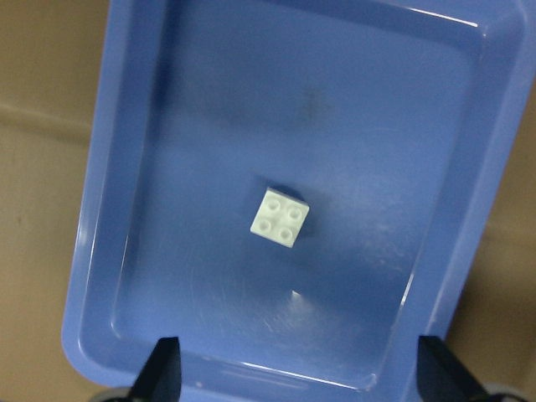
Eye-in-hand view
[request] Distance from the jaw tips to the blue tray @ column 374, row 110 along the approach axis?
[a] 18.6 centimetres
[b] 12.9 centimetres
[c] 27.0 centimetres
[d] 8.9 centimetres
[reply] b
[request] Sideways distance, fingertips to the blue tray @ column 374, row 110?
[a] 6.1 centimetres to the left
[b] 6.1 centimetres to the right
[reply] b
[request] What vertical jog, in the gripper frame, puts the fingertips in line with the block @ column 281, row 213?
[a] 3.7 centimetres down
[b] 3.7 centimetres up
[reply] b
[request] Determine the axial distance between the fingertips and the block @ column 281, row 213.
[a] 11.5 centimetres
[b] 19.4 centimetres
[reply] a
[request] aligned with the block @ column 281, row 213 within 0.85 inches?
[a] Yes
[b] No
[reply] b
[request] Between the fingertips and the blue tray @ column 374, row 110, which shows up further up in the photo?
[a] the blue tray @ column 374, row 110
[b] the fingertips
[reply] a
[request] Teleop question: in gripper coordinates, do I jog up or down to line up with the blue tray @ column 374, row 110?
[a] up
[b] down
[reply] a
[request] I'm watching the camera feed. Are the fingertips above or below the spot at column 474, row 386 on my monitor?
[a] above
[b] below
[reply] a
